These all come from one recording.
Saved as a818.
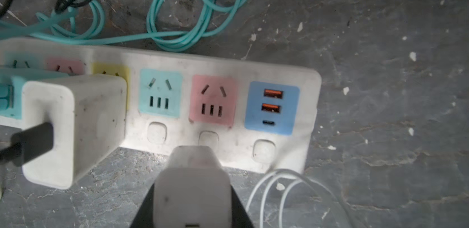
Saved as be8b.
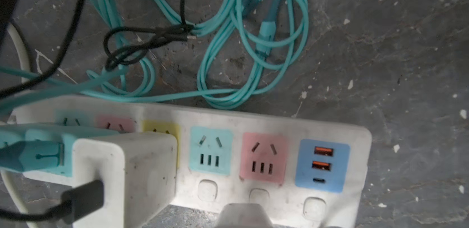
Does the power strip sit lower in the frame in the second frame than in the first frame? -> yes
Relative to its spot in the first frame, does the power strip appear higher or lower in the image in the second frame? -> lower
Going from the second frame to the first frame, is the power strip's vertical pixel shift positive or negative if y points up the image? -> positive
